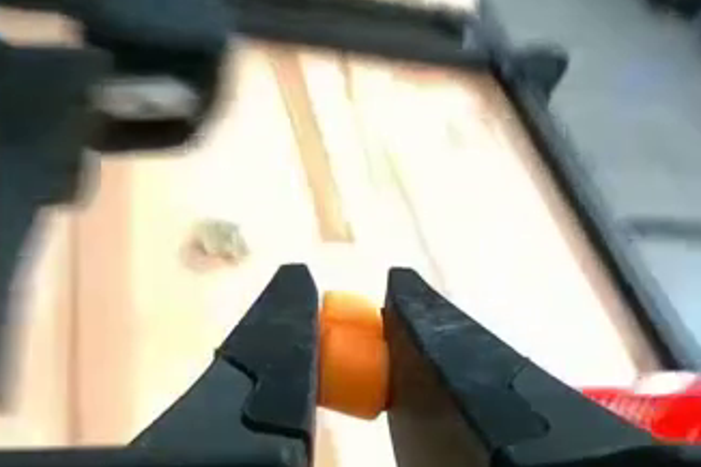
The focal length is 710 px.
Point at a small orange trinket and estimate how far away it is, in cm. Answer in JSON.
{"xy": [351, 349], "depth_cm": 9.4}
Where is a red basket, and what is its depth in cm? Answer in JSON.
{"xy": [652, 407], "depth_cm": 34.9}
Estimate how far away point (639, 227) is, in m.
2.003
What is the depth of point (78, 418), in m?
0.307
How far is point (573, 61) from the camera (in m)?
2.605
